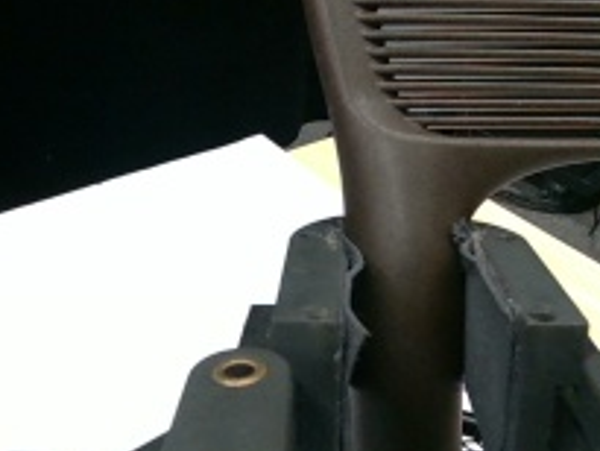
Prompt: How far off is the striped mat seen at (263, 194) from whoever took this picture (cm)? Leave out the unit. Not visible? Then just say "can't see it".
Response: can't see it

Prompt: I want to know how far pixel (156, 373) is from pixel (226, 411). [cm] Leave out the unit.
Response: 23.2

